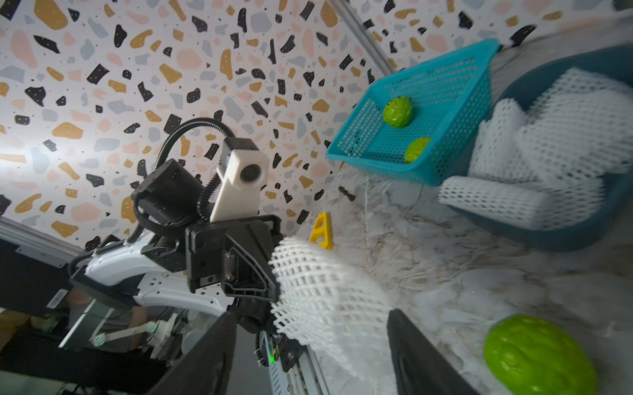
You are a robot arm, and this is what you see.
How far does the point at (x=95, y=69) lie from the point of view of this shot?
Maybe 56.8 cm.
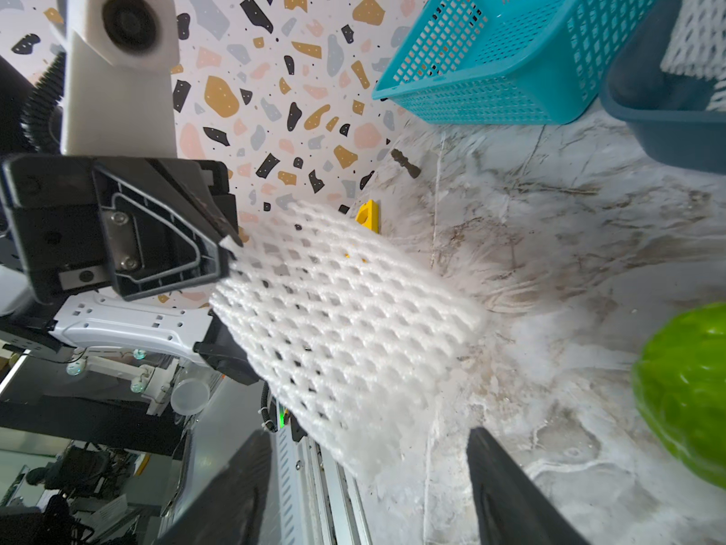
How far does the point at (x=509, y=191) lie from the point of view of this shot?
Maybe 31.8 cm.
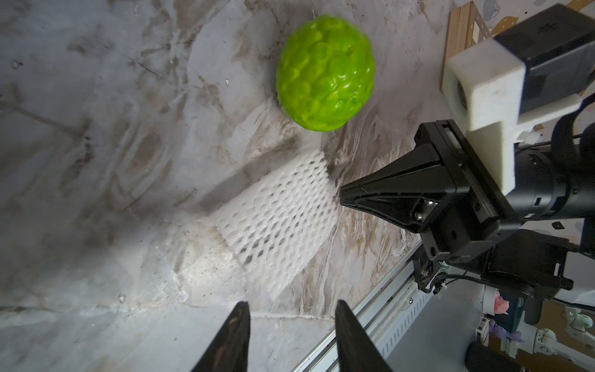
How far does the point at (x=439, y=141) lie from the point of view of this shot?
Maybe 16.9 cm.
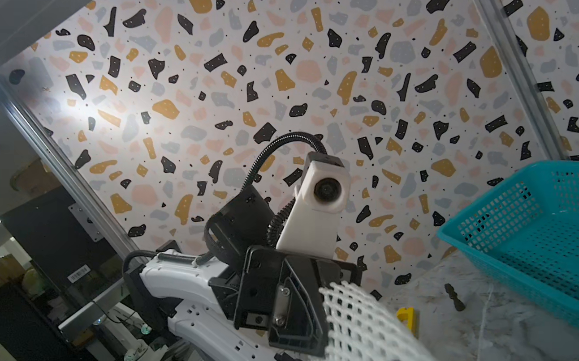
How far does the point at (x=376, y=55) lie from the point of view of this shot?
Maybe 74.0 cm.
